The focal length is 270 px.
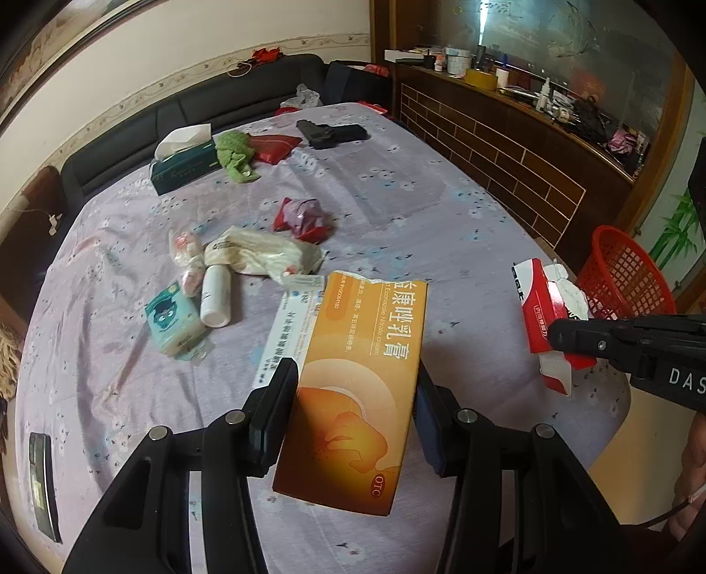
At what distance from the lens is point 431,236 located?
0.30 metres

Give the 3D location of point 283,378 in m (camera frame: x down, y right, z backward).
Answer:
(0.032, -0.026, -0.098)

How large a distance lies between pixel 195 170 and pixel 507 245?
0.53m

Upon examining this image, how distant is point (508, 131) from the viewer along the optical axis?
56.9 centimetres

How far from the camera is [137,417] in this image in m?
0.18

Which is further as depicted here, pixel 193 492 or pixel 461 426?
pixel 193 492

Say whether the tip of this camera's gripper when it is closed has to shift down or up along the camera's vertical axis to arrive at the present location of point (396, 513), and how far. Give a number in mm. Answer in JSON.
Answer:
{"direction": "down", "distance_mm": 123}

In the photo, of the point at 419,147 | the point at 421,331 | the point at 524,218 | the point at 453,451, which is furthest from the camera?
the point at 524,218

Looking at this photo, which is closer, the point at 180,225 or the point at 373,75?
the point at 180,225

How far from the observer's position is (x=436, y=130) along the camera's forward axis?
86.9cm

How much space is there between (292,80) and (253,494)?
1620mm

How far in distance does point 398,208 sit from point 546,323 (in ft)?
0.82

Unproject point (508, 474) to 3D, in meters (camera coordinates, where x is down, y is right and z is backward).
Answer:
(0.144, 0.124, -0.152)

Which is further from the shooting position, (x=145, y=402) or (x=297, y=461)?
(x=145, y=402)

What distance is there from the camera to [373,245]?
0.976ft

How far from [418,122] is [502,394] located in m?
1.14

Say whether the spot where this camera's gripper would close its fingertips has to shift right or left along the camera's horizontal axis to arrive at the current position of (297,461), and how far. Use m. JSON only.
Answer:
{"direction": "left", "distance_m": 0.020}

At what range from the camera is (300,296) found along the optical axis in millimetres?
244

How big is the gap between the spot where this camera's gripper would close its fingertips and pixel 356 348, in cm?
3.1

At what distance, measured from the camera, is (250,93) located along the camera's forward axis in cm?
107.2

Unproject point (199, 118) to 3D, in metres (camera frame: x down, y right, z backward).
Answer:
(-0.928, -0.806, -1.048)

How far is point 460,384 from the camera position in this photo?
0.20m

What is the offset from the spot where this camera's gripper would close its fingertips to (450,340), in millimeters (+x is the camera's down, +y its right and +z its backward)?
(7, 88, -97)

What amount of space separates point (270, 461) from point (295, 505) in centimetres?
13.3

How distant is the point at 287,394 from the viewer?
9.5 cm

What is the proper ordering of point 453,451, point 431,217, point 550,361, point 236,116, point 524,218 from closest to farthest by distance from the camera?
point 453,451 < point 550,361 < point 431,217 < point 524,218 < point 236,116

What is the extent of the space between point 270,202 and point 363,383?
0.33 meters
